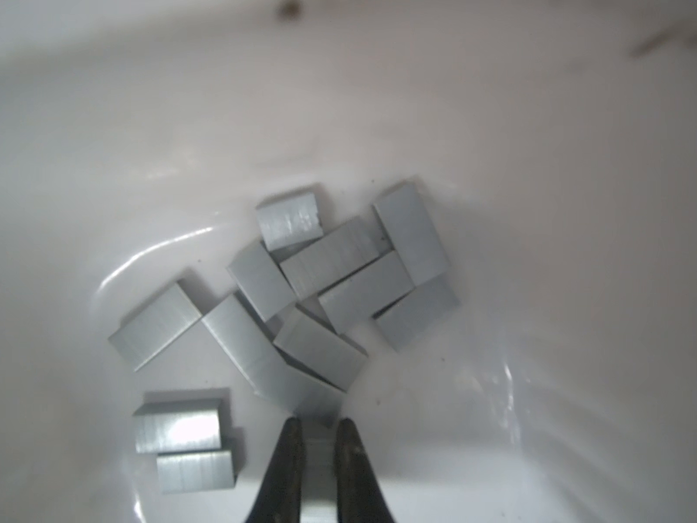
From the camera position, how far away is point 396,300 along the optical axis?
0.322 feet

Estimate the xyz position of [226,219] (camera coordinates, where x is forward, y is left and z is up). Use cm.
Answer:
(8.7, 3.8, 1.2)

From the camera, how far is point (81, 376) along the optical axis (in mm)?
86

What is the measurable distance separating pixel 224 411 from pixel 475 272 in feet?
0.308

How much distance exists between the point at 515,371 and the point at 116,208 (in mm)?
138

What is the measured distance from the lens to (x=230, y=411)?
0.095 meters

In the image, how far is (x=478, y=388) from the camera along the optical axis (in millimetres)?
106

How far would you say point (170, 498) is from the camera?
94mm

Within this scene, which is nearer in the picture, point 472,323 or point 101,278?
point 101,278

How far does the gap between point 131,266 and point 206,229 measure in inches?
0.99

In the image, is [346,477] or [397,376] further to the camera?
[397,376]

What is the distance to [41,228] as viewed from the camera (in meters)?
0.076

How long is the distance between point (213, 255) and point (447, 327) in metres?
0.080

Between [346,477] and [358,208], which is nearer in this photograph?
[346,477]

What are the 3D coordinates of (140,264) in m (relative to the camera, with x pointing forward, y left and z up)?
(0.083, 0.064, -0.001)

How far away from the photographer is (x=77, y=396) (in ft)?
0.284

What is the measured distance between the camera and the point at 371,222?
9.5 cm

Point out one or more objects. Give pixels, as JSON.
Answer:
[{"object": "tray", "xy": [43, 158]}]
